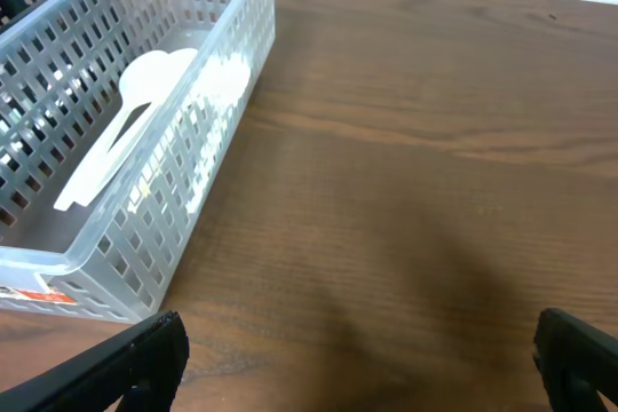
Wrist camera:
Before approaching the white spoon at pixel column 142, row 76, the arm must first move 18.3 cm left and 4.0 cm up.
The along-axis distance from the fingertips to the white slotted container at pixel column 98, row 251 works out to 4.5 cm.
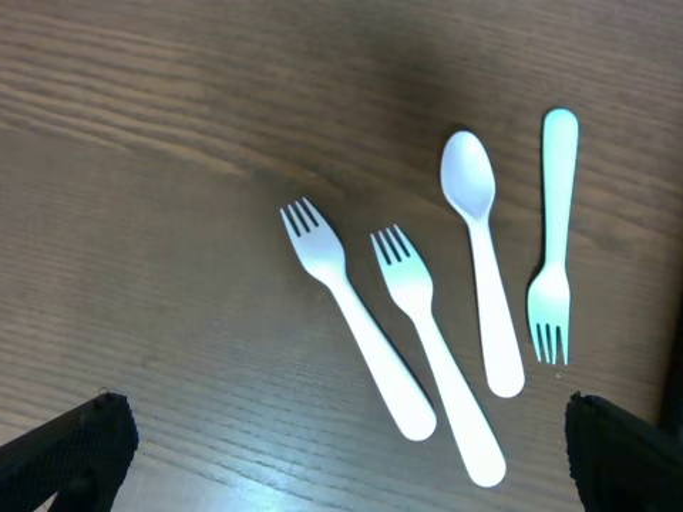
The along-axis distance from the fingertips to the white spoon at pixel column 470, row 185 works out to 20.9 cm.
